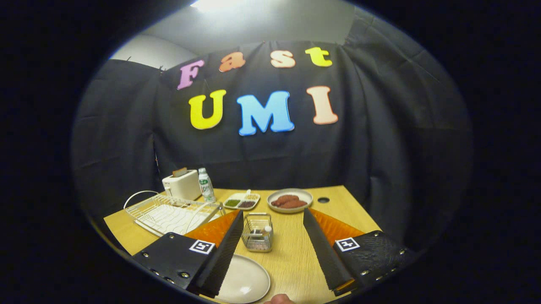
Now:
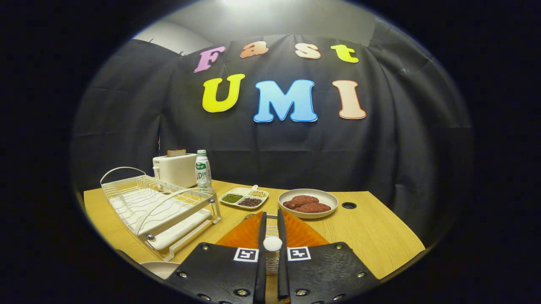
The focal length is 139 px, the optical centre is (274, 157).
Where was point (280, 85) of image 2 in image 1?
[259, 99]
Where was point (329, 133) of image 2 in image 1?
[306, 138]
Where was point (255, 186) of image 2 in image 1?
[248, 191]
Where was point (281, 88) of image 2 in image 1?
[260, 102]
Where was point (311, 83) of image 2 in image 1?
[286, 94]
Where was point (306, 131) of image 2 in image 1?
[285, 139]
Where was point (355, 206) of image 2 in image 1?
[328, 200]
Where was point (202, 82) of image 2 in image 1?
[187, 100]
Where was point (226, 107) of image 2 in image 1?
[213, 123]
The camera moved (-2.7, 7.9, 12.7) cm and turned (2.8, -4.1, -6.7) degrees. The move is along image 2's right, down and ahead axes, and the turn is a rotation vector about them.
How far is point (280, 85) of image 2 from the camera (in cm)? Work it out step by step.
Same point in image 1: (259, 99)
Lens distortion: too large to triangulate
Depth by eye ≈ 65.9 cm
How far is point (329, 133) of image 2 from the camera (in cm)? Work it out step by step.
Same point in image 1: (306, 138)
Lens distortion: too large to triangulate
Depth by eye ≈ 63.8 cm
